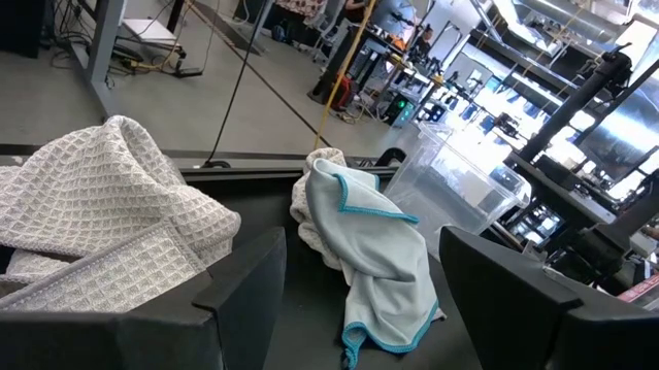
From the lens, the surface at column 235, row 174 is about 15.3 in away.
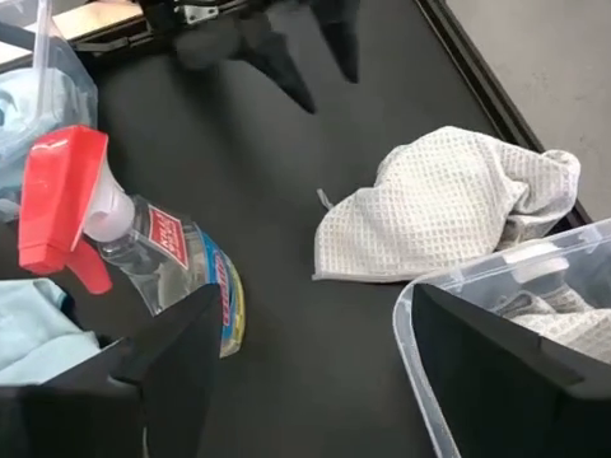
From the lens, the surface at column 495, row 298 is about 11.1 in away.
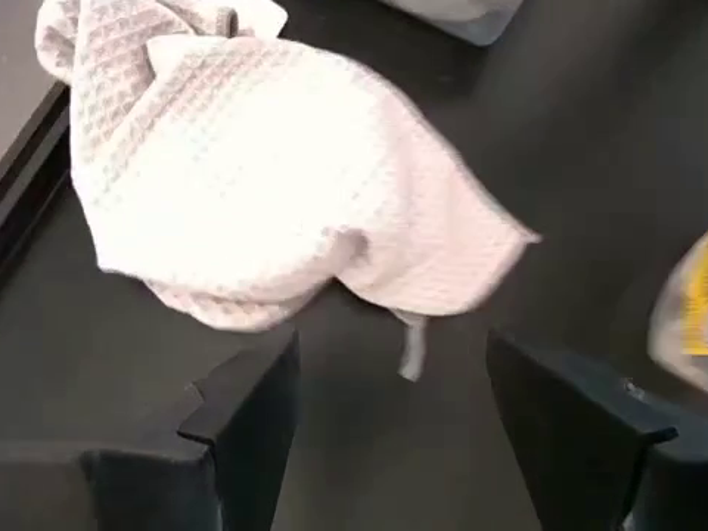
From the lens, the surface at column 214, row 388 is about 2.9 in away.
